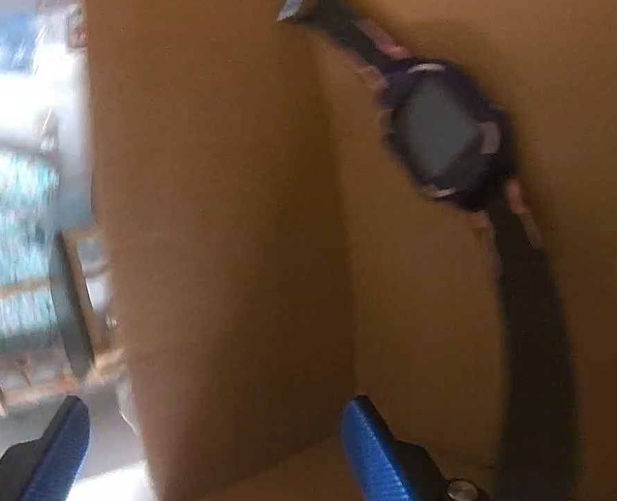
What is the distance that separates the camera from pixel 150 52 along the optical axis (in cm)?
14.3

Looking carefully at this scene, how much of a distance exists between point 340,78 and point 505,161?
9.4 centimetres

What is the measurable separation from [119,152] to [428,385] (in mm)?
159

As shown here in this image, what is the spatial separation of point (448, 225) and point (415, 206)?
18 mm

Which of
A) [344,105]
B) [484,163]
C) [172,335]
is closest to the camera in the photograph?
[484,163]

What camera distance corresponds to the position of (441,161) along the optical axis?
0.144 metres

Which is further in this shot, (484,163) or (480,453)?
(480,453)

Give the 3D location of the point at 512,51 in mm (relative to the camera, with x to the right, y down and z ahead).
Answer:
(79, -73, 132)

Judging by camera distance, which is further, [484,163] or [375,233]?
[375,233]

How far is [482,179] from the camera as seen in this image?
132mm

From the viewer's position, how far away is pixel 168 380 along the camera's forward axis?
15.6 centimetres

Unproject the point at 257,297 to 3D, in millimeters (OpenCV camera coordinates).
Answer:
(-22, 20, 179)

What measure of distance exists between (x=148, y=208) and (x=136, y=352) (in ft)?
0.180

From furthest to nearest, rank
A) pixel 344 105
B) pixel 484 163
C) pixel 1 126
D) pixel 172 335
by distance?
pixel 1 126, pixel 344 105, pixel 172 335, pixel 484 163

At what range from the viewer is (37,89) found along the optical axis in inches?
54.24

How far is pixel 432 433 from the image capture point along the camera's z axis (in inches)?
7.03

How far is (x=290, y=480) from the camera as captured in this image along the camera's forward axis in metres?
0.170

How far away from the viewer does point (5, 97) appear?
50.92 inches

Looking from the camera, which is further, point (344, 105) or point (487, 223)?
point (344, 105)

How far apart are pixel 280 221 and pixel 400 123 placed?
6.7 cm

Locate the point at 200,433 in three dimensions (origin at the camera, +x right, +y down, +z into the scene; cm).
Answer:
(-4.3, 7.7, 16.3)

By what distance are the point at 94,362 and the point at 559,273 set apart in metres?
1.087

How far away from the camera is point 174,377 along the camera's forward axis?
0.516 feet
